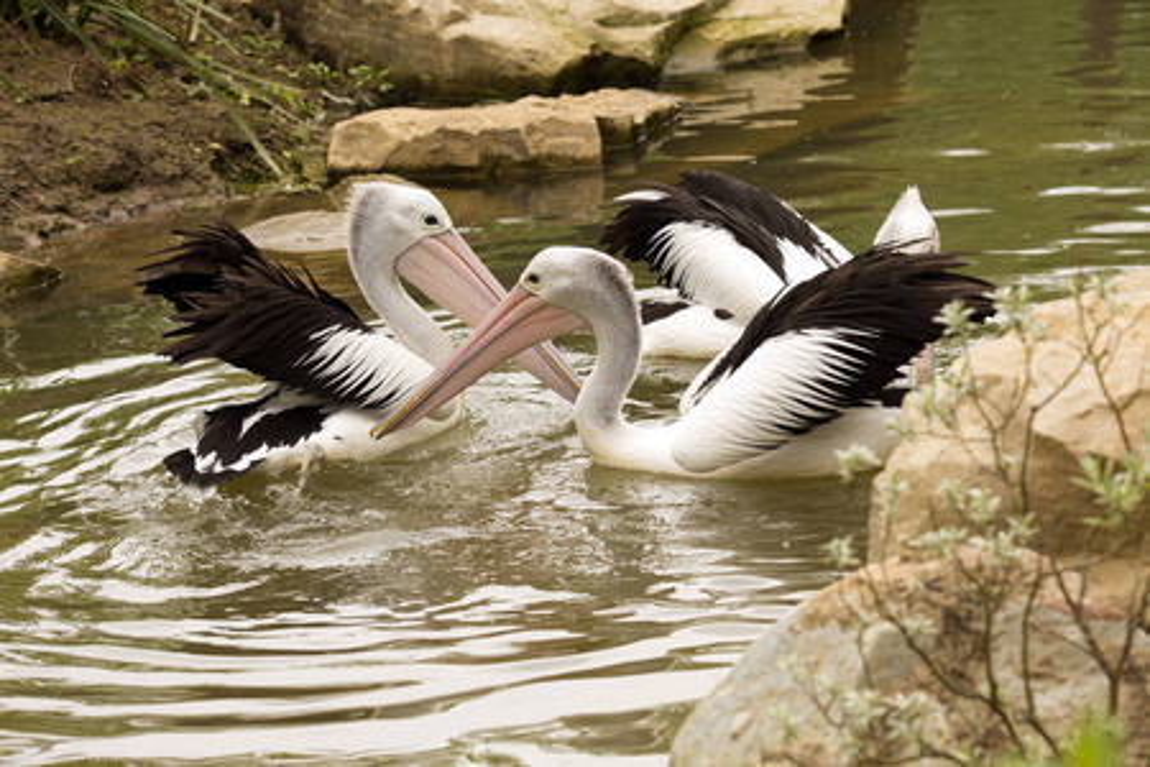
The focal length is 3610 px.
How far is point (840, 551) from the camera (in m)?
5.281
